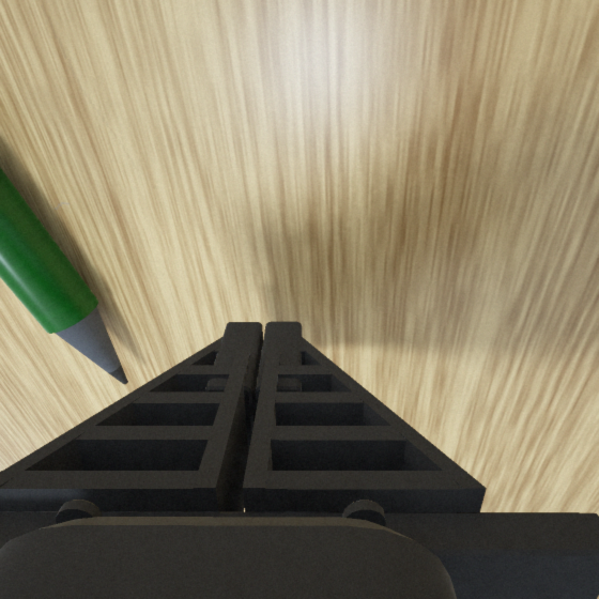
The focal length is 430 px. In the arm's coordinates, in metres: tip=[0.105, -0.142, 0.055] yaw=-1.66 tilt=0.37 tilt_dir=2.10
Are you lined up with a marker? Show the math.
Marker: pixel (50, 282)
Where the gripper would land: (282, 320)
Error right in the picture ≈ -0.065 m
Error up in the picture ≈ 0.007 m
Picture right, in the arm's axes = (cos(yaw), sin(yaw)) = (cos(-1.66), sin(-1.66)) = (-0.089, -0.996)
Picture up, in the arm's axes = (-sin(yaw), cos(yaw)) = (0.996, -0.089)
Move = error right * picture right + error up * picture up = -0.065 * (-0.089, -0.996) + 0.007 * (0.996, -0.089) = (0.013, 0.064) m
New position = tip + move = (0.105, -0.142) + (0.013, 0.064) = (0.118, -0.078) m
Length of the move = sqrt(0.013^2 + 0.064^2) = 0.065 m
Lined up (within 0.02 m)? 0.065 >= 0.02, so no
